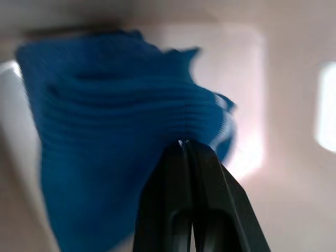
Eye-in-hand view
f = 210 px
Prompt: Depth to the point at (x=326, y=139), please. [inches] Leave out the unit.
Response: 6.7

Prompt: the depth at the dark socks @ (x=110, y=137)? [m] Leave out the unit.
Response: 0.088

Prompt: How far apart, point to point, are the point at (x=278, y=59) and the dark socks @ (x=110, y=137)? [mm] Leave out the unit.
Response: 166

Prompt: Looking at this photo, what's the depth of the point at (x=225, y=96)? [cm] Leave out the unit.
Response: 18.6

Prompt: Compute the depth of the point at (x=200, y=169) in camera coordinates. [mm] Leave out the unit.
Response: 68

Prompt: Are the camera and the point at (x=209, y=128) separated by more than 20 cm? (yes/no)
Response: no

